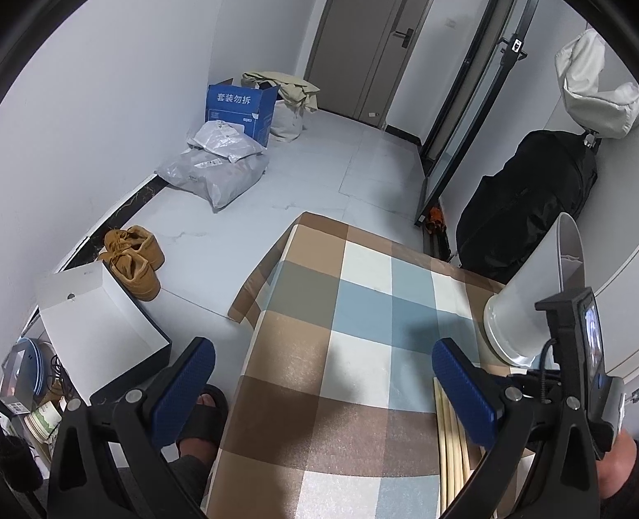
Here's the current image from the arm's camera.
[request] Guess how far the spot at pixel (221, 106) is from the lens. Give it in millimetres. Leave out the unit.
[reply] 976
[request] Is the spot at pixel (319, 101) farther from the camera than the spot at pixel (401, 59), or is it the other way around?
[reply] spot at pixel (319, 101)
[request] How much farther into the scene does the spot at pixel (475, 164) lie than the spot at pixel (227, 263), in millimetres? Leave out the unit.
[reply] 186
